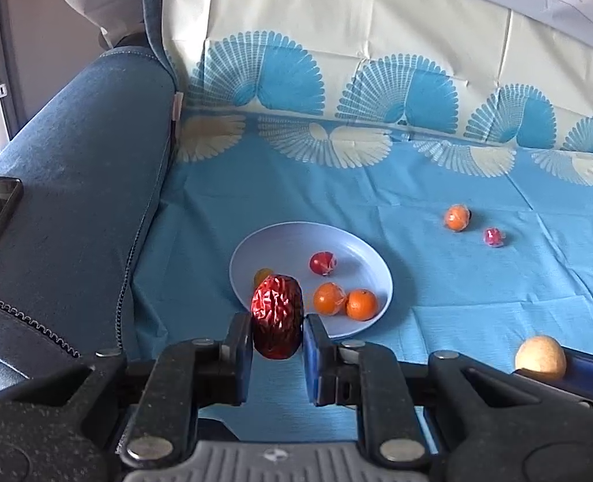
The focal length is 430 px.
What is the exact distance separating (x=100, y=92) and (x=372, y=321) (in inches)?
19.38

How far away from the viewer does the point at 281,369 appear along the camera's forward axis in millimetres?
429

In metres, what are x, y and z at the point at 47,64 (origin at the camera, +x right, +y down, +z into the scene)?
(-0.630, -0.440, 0.887)

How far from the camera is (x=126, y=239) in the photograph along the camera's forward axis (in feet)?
1.513

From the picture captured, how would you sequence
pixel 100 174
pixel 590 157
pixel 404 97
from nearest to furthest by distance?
pixel 100 174, pixel 404 97, pixel 590 157

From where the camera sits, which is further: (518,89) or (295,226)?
(518,89)

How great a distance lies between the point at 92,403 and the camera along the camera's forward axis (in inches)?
2.81

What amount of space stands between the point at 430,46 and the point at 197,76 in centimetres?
46.8

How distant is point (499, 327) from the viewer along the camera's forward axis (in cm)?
50.2

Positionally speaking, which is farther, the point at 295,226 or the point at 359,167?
the point at 359,167

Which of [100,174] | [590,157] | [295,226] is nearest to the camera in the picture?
[100,174]

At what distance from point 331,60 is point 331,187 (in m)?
0.266

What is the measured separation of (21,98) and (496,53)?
3.838 feet

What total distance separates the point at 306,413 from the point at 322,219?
0.319 metres

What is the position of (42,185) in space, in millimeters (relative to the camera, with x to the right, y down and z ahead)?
(-247, -52, 365)

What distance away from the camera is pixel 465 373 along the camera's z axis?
0.091 m

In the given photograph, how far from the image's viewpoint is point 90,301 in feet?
1.122

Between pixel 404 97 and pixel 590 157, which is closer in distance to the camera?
pixel 404 97

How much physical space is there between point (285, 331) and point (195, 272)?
0.397 metres

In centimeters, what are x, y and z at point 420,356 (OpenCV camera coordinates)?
(14.0, 13.1, 46.0)

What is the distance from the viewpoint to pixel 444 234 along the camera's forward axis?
2.112 feet

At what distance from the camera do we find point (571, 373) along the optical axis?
0.171 metres

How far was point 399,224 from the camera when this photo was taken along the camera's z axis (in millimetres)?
651
